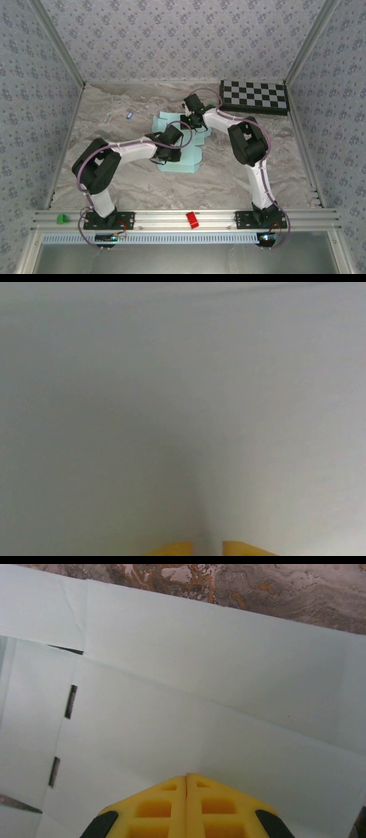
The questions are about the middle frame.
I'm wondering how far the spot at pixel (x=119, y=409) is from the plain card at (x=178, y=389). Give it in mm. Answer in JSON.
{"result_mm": 16}
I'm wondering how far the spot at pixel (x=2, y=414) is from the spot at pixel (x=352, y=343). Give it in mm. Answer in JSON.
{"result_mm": 95}
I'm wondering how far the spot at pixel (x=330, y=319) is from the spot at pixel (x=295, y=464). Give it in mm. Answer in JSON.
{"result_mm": 42}
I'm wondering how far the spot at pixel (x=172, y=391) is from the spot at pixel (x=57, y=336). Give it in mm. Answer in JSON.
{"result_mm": 31}
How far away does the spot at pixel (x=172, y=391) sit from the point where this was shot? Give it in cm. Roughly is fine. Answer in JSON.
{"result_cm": 9}
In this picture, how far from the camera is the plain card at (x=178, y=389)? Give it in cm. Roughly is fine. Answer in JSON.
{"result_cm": 9}
